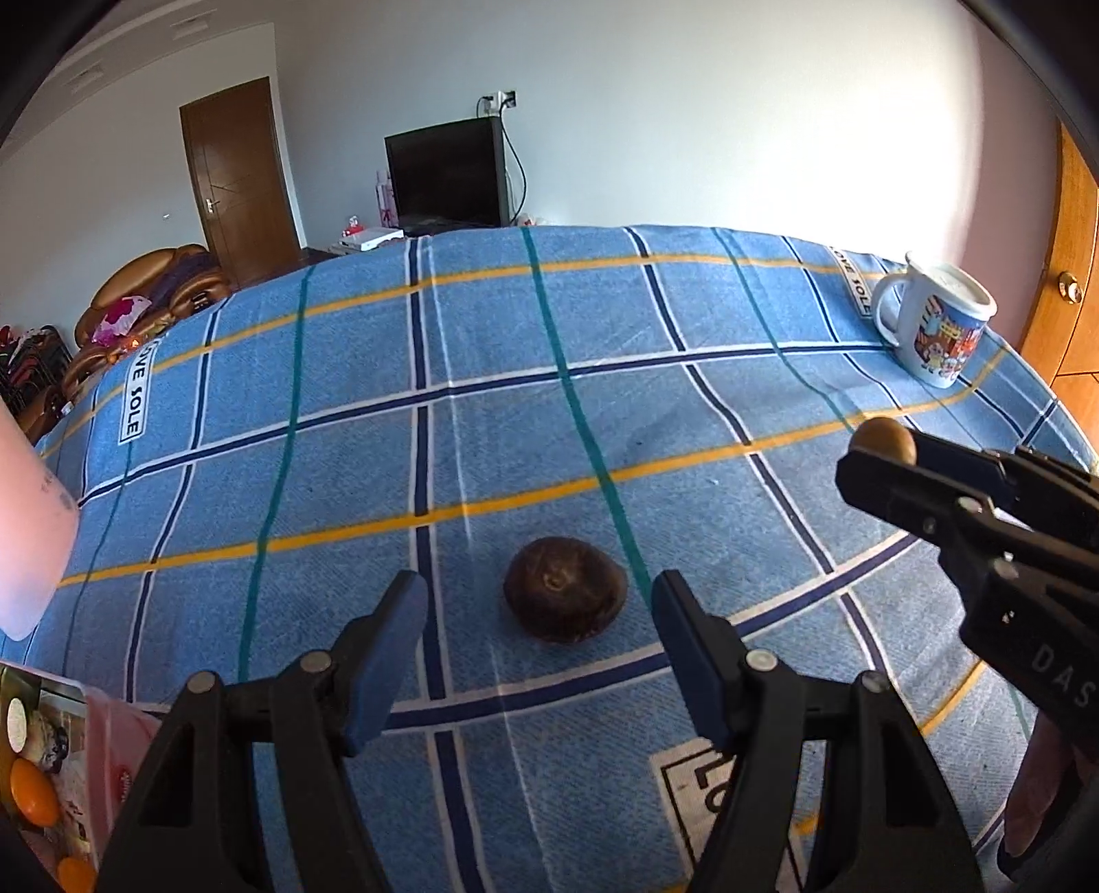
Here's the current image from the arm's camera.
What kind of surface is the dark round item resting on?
A blue plaid cloth.
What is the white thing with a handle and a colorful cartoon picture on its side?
It's a mug with a lid on it.
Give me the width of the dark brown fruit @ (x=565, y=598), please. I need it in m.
about 0.036 m
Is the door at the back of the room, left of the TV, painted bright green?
No, it's brown.
